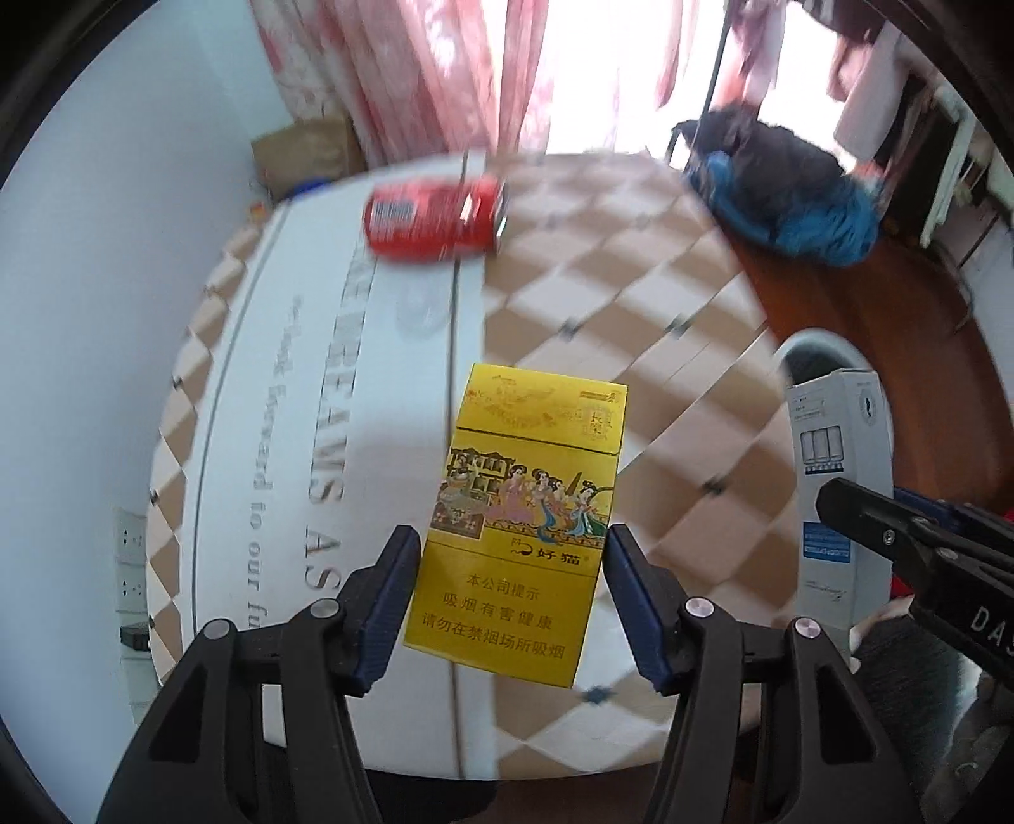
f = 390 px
The width across the yellow cigarette pack works out to 52 millimetres.
The direct distance between the red drink can at (x=437, y=216) and the checked tablecloth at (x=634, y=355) works out to 194 millimetres.
